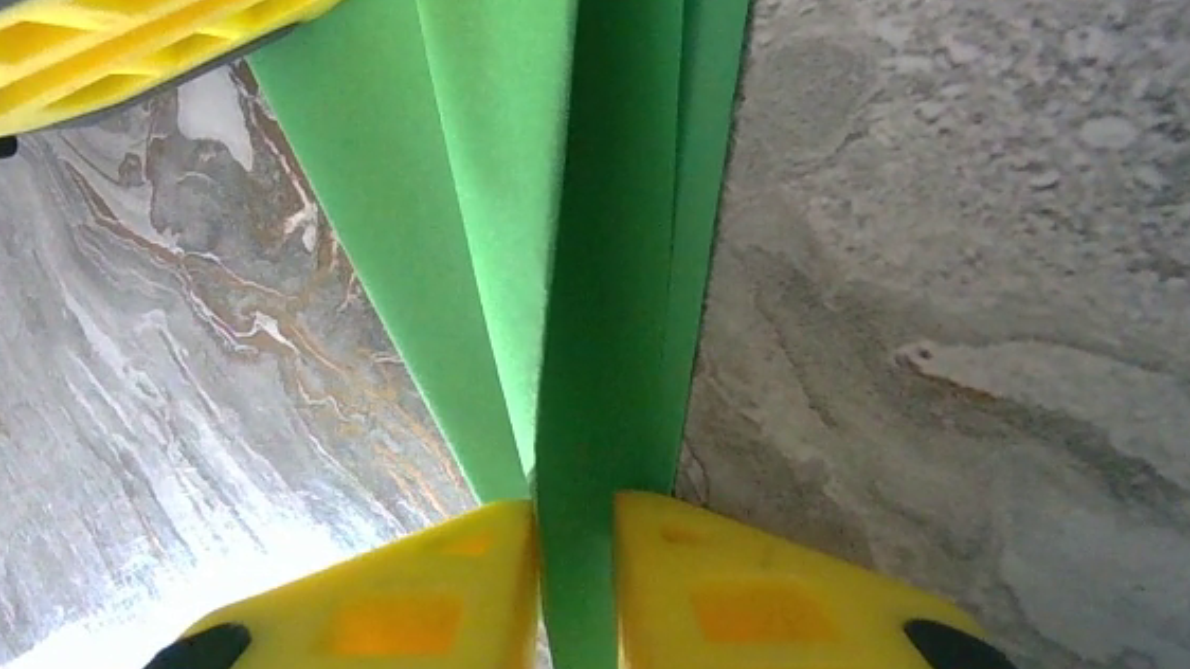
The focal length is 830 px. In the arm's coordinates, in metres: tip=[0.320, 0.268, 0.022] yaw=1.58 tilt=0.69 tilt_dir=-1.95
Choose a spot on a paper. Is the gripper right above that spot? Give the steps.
Paper: at (524, 138)
Spot straight below the gripper: (577, 536)
Gap right in the image: about -0.004 m
Gap up in the image: about 0.045 m
Image right, in the arm's axes = (cos(yaw), sin(yaw)) = (cos(1.58), sin(1.58)) = (-0.009, 1.000)
Image up, in the arm's axes = (-sin(yaw), cos(yaw)) = (-1.000, -0.009)
Move = gap right * image right + gap up * image up = -0.004 * (-0.009, 1.000) + 0.045 * (-1.000, -0.009) = (-0.045, -0.004) m
New position = tip + move = (0.320, 0.268) + (-0.045, -0.004) = (0.275, 0.264) m
Length of the move = sqrt((-0.045)^2 + (-0.004)^2) = 0.045 m
Lined up (within 0.02 m)? 0.045 >= 0.02, so no
